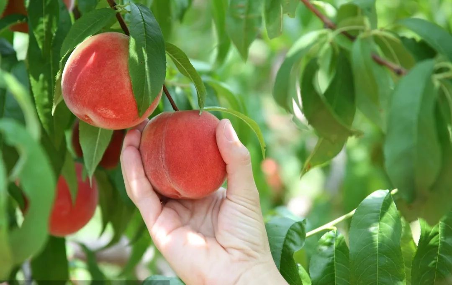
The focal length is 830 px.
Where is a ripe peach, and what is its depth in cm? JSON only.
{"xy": [102, 83], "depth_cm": 62.3}
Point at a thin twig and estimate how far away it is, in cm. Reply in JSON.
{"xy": [330, 224], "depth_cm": 76.5}
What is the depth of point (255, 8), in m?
0.783
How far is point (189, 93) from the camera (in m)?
0.874
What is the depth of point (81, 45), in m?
0.647
